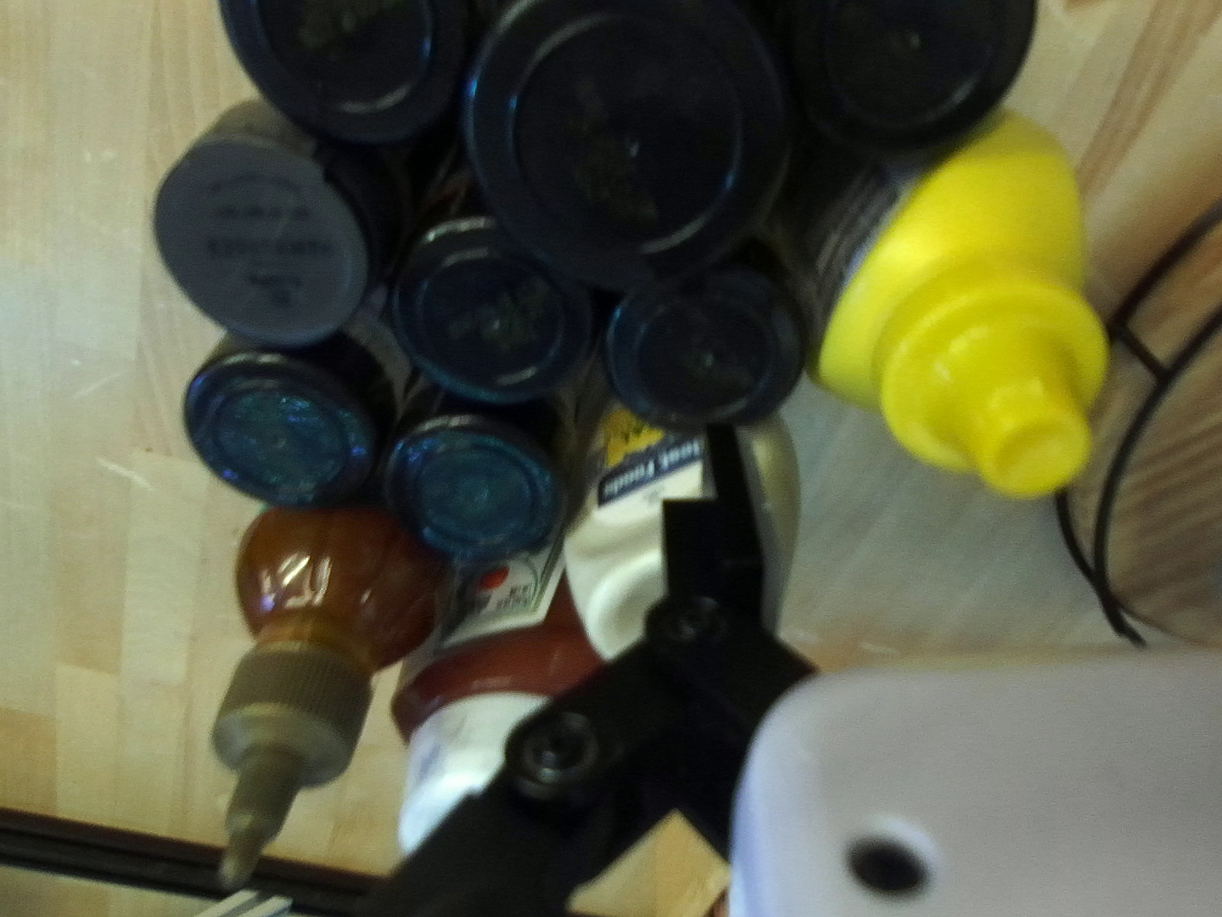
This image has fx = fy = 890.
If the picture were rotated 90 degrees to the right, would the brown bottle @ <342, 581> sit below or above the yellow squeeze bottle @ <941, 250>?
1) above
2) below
1
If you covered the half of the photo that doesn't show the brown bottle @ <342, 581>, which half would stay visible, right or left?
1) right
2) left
2
